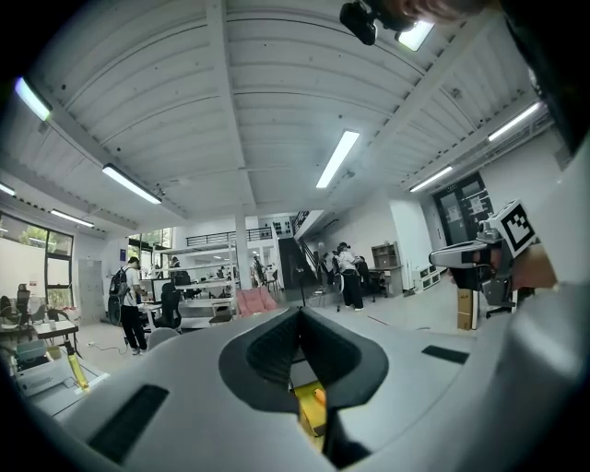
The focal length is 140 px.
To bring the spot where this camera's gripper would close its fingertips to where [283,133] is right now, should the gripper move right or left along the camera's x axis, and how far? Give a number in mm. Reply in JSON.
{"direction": "left", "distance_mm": 212}

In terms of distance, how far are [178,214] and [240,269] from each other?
204.6 centimetres

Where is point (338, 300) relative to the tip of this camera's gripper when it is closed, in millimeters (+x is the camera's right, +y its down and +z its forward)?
(1058, 1620, 3377)

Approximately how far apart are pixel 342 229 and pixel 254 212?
3.297 meters

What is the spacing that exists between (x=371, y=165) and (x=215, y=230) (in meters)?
6.763

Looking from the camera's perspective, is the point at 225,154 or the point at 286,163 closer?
the point at 225,154

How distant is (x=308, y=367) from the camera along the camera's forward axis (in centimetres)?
47.0

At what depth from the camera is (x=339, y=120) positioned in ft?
4.797

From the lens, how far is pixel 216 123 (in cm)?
123.4

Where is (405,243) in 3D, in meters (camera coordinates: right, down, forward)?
(2.729, 0.138, 3.097)

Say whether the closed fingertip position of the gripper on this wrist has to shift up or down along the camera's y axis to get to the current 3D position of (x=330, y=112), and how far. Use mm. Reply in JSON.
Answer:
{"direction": "up", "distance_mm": 1595}

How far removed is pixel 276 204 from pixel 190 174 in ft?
6.869

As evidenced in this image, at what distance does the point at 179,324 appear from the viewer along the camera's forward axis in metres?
1.856

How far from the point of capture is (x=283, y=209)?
3.609 metres

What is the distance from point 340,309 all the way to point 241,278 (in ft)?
7.912

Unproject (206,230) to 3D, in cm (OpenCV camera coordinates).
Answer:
(-443.8, -41.0, 606.5)

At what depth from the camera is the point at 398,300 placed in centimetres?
262.4

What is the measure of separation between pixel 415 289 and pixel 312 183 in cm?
357.0

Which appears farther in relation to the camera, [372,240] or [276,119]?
[372,240]

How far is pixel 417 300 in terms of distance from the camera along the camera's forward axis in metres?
2.293

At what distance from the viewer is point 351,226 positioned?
4707mm

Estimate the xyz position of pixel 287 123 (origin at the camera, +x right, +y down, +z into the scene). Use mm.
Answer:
(-145, -1437, 1449)

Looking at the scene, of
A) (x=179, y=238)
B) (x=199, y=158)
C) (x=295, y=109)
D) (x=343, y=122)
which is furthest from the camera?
(x=179, y=238)

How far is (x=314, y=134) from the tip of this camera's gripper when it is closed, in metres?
2.181

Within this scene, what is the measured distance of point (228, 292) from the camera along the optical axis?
446.9cm

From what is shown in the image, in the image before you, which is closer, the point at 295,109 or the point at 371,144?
the point at 295,109

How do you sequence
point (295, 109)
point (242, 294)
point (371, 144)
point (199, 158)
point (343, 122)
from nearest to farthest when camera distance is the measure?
1. point (295, 109)
2. point (343, 122)
3. point (199, 158)
4. point (371, 144)
5. point (242, 294)
